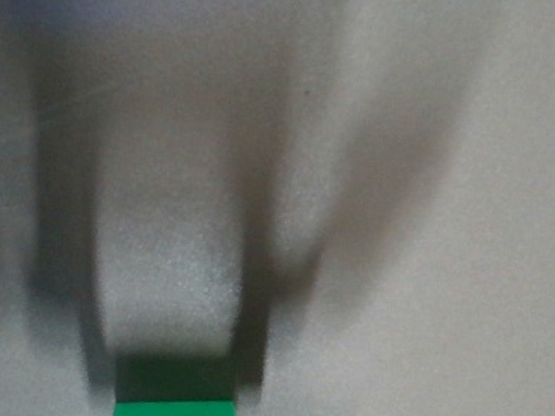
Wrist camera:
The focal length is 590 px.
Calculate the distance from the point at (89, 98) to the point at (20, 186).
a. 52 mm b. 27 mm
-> b
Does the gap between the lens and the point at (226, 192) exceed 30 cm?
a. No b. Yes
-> a
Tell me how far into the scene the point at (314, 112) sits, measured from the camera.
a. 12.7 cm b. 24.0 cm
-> a
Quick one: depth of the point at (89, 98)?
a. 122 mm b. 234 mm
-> a
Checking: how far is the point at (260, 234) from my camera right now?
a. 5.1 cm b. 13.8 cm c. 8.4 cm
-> b
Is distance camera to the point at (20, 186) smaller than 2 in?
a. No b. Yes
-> a
